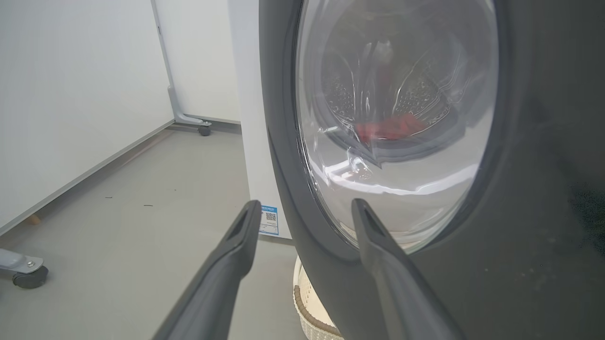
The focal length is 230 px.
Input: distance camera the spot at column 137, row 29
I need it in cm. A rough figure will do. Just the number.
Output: 79
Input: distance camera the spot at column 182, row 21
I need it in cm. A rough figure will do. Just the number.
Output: 83
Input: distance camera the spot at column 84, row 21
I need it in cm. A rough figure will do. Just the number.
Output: 63
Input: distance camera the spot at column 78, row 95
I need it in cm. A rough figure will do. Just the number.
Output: 67
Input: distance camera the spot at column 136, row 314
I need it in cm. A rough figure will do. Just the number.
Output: 46
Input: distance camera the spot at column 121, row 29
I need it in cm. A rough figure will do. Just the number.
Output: 74
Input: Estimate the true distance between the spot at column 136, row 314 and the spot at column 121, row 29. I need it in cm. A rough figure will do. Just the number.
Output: 84
